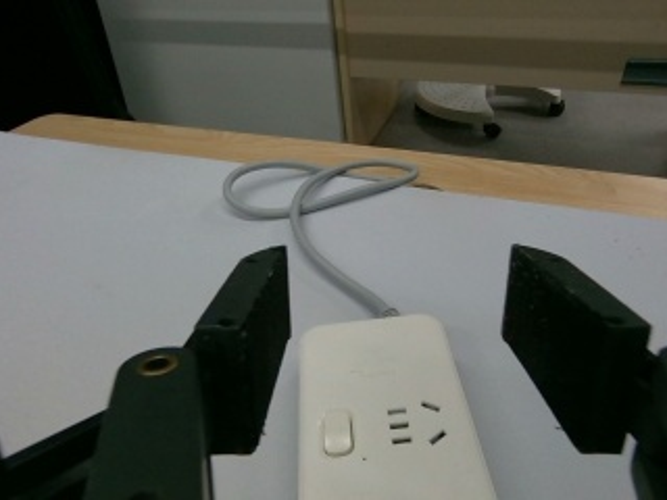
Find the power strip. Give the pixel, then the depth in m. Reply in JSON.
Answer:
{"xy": [386, 415], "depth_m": 0.184}

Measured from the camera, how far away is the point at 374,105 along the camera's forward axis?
1673 millimetres

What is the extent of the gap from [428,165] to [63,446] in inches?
15.44

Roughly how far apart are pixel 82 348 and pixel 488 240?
0.263 metres

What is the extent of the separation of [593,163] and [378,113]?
785 mm

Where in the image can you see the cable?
(328, 203)

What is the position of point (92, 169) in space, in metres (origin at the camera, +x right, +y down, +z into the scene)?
(-0.230, -0.077, 0.444)

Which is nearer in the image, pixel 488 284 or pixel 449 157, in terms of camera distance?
pixel 488 284

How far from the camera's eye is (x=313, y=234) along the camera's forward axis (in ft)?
1.085

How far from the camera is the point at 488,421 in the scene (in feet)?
0.681

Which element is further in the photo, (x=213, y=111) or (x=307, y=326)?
(x=213, y=111)

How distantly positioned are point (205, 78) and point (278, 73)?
0.883ft

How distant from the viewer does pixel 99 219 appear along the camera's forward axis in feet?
1.227

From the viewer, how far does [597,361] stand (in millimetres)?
70

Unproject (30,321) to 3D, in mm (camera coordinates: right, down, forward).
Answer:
(-189, 45, 291)

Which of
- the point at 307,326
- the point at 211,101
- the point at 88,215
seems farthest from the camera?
the point at 211,101

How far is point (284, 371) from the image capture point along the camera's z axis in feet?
0.791

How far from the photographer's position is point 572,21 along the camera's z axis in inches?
43.10

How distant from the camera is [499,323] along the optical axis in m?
0.251
